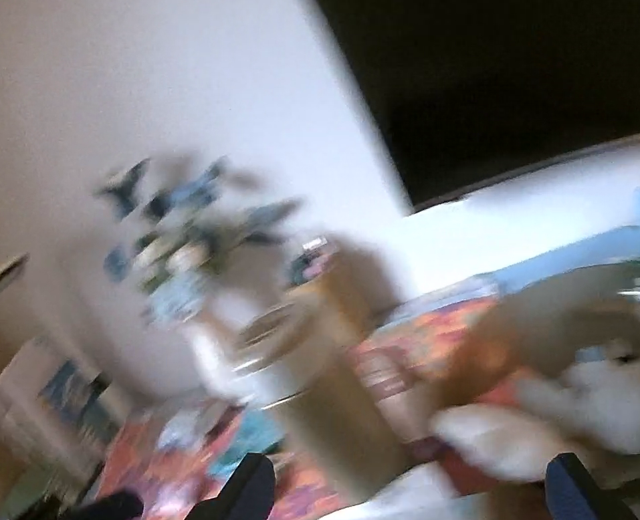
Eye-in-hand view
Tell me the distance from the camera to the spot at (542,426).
Around 20.5 cm.

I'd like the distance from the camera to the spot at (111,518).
Around 17.2 cm.

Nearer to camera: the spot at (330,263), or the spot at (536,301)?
The spot at (536,301).

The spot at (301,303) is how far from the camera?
Around 25.9 cm.

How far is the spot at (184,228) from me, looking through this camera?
Around 61.4 cm.

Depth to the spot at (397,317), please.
Around 60.4 cm.

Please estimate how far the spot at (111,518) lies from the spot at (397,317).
Around 49.5 cm.

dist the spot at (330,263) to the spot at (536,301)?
Around 29.8 cm.

